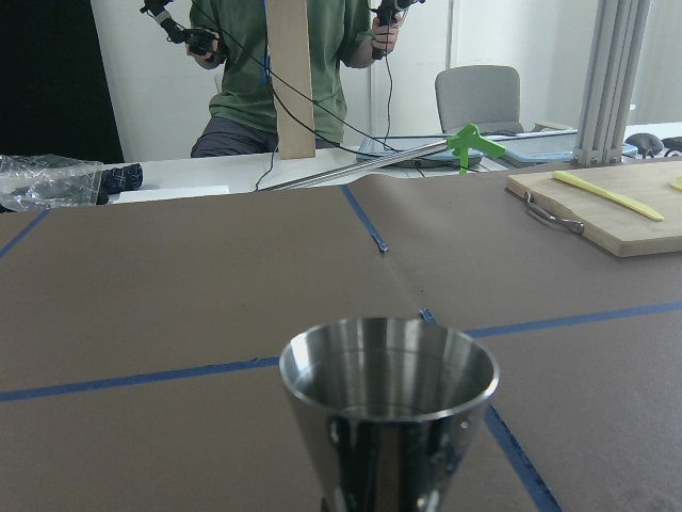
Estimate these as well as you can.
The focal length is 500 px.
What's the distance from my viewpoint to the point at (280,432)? Approximately 28.7 centimeters.
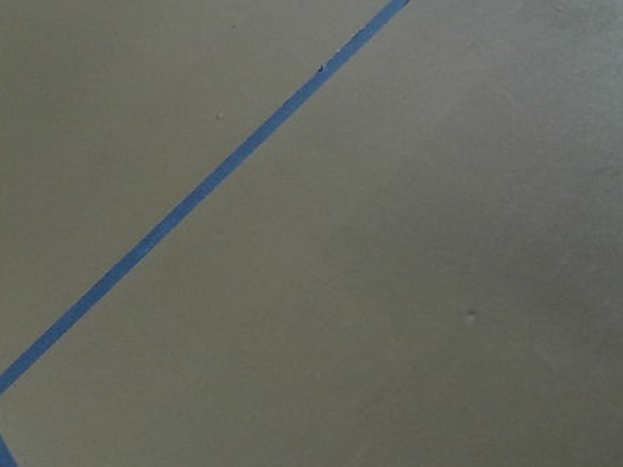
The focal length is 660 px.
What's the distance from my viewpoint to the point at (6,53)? Approximately 49.1 centimeters.
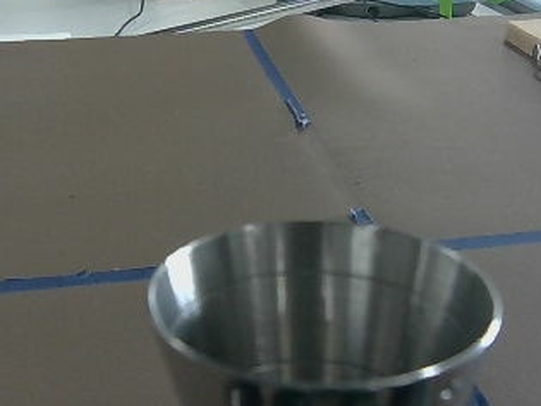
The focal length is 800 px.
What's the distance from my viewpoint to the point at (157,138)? Approximately 49.8 centimeters.
